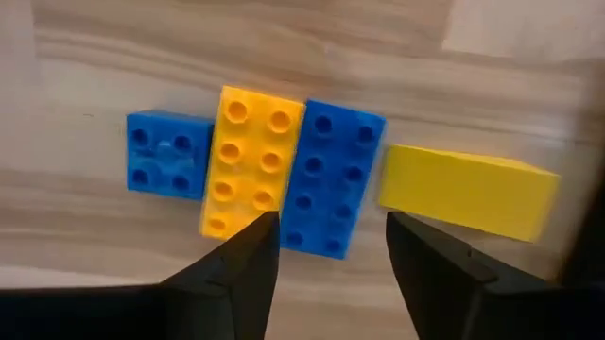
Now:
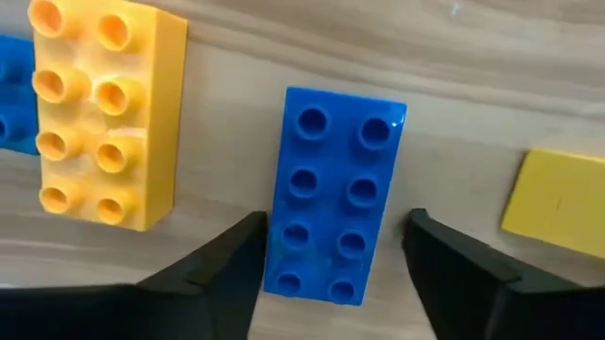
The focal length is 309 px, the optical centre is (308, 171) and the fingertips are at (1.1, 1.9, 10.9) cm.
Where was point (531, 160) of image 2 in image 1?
[393, 153]
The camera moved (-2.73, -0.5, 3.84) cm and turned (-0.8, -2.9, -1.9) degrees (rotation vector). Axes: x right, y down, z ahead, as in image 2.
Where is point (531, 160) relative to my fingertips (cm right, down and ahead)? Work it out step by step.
In image 1: (393, 153)
Lens distortion: small
Without the rotation = (393, 153) rotated by (0.8, 2.9, 1.9) degrees = (411, 151)
Parallax in x = 411 - 531 = -120 px
Pixels from centre = 411 - 308 = 103 px
Depth = (focal length · move right - pixels from centre · move ahead) / parallax = (309 · (-2.73) - 103 · 3.84) / (-120) = (-843.57 - 395.52) / (-120) = -1239.09 / (-120) = 10.3 cm
Right of the camera = (x - centre x) · depth / focal length = (531 - 308) · 10.3 / 309 = 7.4 cm
Down from the camera = (y - centre y) · depth / focal length = (160 - 171) · 10.3 / 309 = -0.4 cm
Offset = (right, down, depth) - fingertips = (7.4, -0.4, 10.3) - (1.1, 1.9, 10.9) = (6.3, -2.3, -0.6) cm
Between the fingers? no
